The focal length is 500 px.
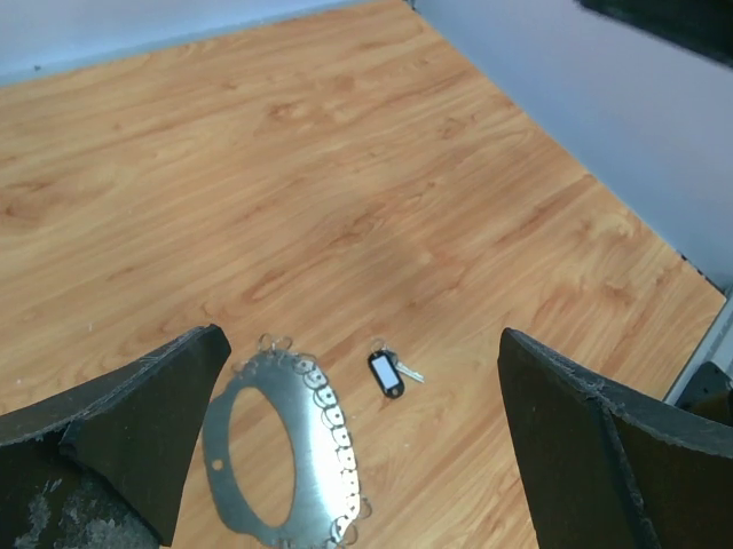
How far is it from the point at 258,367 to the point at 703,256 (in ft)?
2.29

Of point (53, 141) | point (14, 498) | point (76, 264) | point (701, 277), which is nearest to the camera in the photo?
point (14, 498)

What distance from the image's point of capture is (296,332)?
0.47 meters

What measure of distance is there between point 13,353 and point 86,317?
5.9 centimetres

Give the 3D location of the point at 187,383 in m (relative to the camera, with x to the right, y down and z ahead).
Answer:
(-0.045, 0.028, 0.124)

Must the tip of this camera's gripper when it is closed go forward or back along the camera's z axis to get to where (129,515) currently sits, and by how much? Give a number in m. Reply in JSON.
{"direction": "back", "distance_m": 0.056}

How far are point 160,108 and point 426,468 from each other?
479 millimetres

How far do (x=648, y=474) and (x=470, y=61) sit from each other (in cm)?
91.5

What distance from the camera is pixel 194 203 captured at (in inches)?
20.00

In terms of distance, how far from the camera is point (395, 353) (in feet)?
1.60

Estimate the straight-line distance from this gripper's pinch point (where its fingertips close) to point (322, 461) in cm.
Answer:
30.1

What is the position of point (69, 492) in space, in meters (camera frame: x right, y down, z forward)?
(-0.045, 0.033, 0.073)

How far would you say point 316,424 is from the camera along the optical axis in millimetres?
428

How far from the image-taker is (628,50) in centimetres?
70.1

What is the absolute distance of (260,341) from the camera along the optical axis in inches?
17.78

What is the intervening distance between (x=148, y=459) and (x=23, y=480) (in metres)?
0.04

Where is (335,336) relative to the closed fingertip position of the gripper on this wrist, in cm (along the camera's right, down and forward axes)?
(-2.7, 4.1, 32.9)

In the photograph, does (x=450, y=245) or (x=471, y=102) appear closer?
(x=450, y=245)

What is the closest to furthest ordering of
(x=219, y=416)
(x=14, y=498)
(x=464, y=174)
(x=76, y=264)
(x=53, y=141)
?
(x=14, y=498) < (x=219, y=416) < (x=76, y=264) < (x=53, y=141) < (x=464, y=174)

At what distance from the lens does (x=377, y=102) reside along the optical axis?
682 mm

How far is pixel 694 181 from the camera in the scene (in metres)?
0.72

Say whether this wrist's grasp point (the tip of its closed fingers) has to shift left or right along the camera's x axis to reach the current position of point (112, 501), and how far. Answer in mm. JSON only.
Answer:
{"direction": "left", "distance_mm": 42}

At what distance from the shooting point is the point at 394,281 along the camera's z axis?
1.750 feet

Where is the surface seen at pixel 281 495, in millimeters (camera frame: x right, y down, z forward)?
(-68, 177, 391)

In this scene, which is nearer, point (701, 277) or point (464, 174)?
point (464, 174)

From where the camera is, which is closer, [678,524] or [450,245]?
[678,524]

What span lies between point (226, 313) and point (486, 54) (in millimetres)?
666
